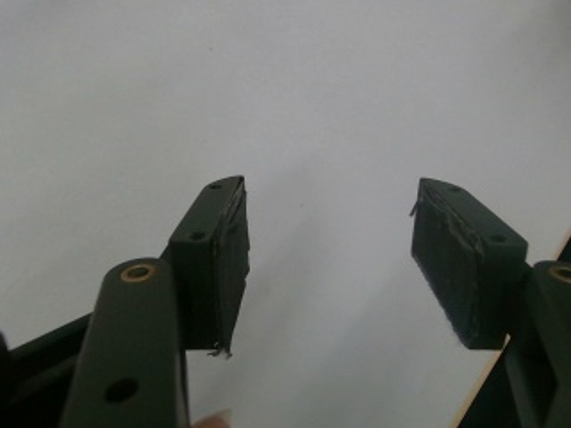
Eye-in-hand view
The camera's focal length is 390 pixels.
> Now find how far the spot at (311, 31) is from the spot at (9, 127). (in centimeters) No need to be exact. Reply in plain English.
The straight-line distance between the spot at (9, 127) and the spot at (311, 31) is 14 cm.
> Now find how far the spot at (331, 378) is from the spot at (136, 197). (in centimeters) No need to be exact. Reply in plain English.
The straight-line distance between the spot at (136, 197) and the spot at (331, 378) is 10 cm.
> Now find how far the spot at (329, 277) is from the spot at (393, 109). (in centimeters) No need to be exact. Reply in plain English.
The straight-line distance between the spot at (393, 109) and the spot at (329, 277) is 9 cm.
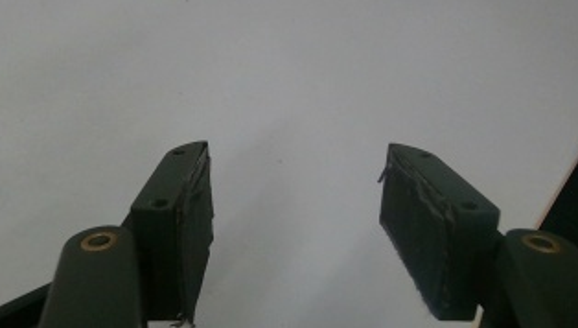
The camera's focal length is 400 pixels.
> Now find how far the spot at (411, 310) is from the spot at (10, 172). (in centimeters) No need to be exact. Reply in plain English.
The straight-line distance between the spot at (10, 172) and the spot at (411, 310) is 16 cm.
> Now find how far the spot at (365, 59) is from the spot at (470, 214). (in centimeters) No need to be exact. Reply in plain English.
The straight-line distance between the spot at (470, 214) and the spot at (365, 59) is 13 cm.
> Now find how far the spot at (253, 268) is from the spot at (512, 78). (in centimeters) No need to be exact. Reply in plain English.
The straight-line distance between the spot at (512, 78) and the spot at (253, 268) is 17 cm.
